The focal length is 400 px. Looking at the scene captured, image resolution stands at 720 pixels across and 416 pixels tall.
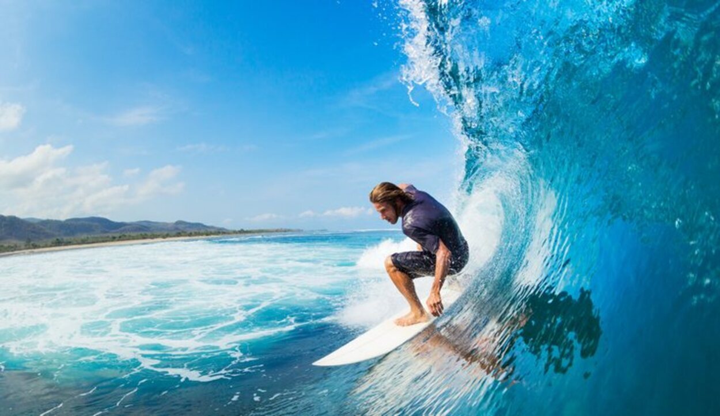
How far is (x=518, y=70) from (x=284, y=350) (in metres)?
5.22

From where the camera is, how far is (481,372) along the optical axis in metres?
2.66

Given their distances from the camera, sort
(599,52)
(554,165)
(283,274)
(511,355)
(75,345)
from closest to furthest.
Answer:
(511,355) < (599,52) < (554,165) < (75,345) < (283,274)

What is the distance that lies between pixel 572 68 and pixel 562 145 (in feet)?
2.57

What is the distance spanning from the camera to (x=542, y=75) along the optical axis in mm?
4621

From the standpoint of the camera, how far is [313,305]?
31.8 feet

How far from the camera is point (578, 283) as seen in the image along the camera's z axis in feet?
8.93

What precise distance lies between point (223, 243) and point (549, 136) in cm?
4505

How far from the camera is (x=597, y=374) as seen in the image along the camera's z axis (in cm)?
191

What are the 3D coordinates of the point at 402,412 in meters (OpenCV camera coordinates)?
(0.31, 1.50, 2.90)

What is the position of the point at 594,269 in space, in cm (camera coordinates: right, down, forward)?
(159, 42, 270)

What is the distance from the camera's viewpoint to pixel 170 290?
12.8 metres

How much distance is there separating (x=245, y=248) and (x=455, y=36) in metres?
30.6

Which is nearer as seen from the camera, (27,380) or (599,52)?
(599,52)

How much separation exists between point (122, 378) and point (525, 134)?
253 inches

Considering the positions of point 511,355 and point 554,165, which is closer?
point 511,355

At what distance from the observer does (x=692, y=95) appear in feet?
7.82

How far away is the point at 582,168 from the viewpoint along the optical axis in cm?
362

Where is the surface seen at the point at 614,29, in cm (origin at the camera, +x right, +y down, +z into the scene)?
(212, -149, 331)

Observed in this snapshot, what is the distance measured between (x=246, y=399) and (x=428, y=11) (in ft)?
19.7

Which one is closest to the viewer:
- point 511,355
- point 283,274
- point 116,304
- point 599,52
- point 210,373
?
point 511,355

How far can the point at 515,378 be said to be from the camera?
229cm

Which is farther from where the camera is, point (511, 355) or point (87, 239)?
point (87, 239)
